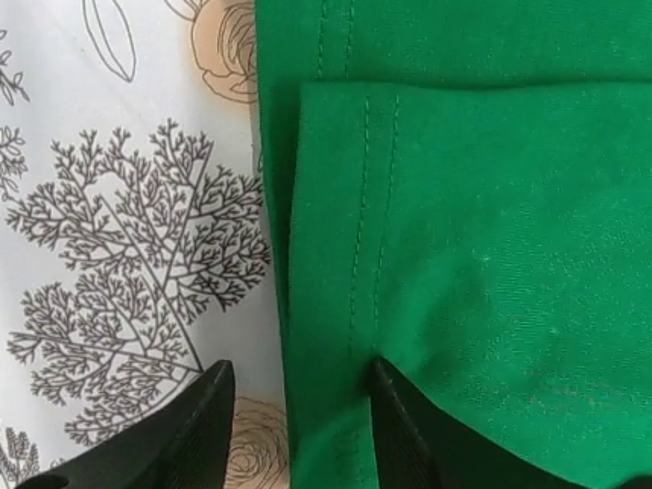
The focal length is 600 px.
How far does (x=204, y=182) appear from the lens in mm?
138

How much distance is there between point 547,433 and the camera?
5.94 inches

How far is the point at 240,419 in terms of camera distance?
154 millimetres

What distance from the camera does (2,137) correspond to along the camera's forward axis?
0.132 m

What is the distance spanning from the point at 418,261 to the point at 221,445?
0.061m

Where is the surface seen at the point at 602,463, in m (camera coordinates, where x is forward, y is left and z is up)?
(0.153, -0.072, -0.057)

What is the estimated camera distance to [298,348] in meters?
0.142

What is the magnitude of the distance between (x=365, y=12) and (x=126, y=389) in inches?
4.17

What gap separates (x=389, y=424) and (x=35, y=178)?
9.5 cm

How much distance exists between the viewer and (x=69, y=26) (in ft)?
0.420

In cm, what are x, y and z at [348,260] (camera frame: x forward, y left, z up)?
(13.8, -0.5, -0.4)

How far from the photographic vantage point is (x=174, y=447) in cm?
8.7

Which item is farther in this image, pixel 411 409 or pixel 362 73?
pixel 362 73

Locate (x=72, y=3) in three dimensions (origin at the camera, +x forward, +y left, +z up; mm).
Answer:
(127, 53, 50)

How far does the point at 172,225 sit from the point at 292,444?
0.206ft

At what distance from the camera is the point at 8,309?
141 mm

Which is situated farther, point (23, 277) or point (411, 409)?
point (23, 277)

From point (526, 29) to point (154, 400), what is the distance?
0.407ft

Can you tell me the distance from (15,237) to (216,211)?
47 mm

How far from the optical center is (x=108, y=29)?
0.129 meters
